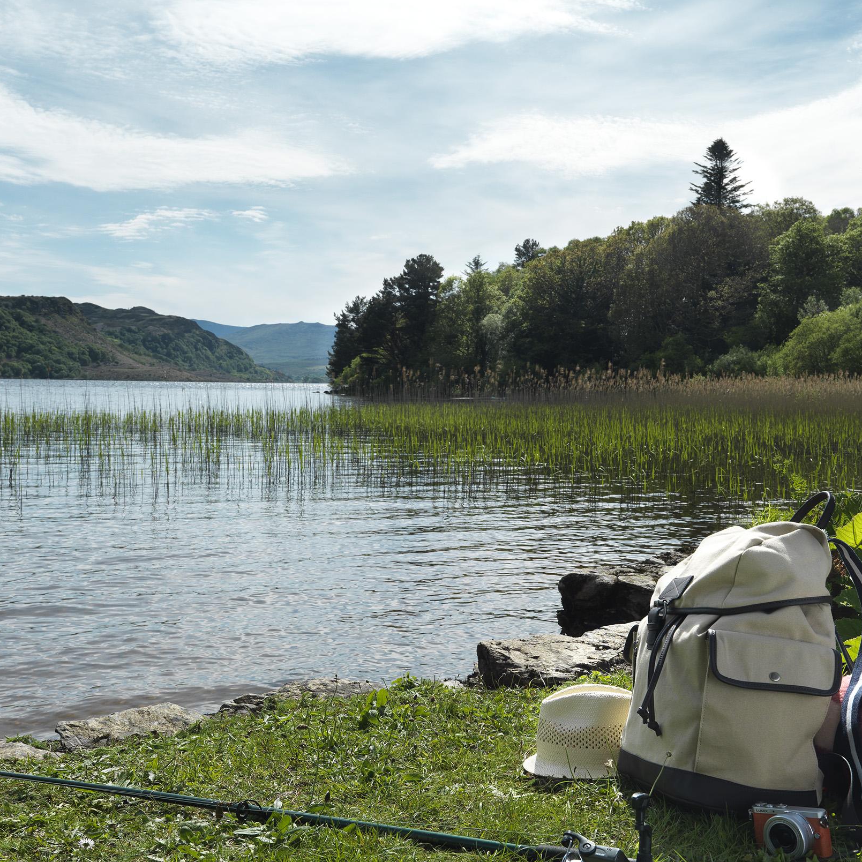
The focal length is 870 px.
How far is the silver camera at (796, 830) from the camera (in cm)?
278.9
